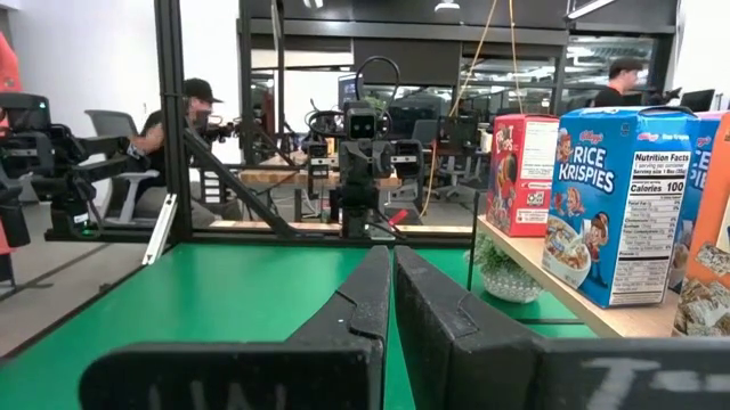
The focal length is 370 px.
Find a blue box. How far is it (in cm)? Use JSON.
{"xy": [703, 138], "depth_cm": 21.9}
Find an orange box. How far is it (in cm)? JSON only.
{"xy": [703, 312], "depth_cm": 16.9}
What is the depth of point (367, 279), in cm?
8.2
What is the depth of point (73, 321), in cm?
46.9
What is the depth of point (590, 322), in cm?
23.1
